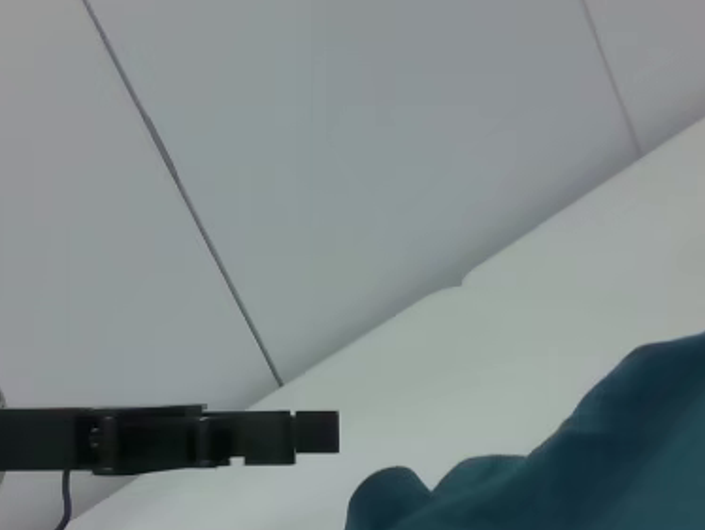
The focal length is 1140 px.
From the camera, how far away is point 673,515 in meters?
0.48

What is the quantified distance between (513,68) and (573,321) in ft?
0.97

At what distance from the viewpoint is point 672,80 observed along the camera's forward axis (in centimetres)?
103.4

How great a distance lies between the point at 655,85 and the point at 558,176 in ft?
0.40

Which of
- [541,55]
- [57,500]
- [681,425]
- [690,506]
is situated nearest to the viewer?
[690,506]

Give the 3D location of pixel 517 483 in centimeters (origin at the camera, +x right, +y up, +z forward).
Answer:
(7.7, -10.3, 53.9)

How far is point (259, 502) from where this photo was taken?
699mm

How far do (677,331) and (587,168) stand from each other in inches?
14.35

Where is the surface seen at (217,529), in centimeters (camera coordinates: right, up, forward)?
(-8.2, -16.2, 69.0)

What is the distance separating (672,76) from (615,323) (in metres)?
0.40

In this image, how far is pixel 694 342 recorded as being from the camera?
607mm

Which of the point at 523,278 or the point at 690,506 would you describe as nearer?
the point at 690,506

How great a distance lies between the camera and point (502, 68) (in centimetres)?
96.0

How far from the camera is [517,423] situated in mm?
643

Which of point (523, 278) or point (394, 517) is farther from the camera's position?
point (523, 278)

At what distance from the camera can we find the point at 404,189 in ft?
3.06

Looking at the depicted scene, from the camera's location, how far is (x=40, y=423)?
46.1cm

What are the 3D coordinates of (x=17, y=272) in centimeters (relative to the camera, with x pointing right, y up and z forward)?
(-23.9, -0.5, 80.8)

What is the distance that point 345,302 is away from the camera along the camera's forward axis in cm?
91.9

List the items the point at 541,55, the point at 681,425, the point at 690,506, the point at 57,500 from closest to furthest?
the point at 690,506 → the point at 681,425 → the point at 57,500 → the point at 541,55

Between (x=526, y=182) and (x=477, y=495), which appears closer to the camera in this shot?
(x=477, y=495)

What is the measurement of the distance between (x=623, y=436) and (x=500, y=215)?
43.3cm

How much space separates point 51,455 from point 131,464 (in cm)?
3.3
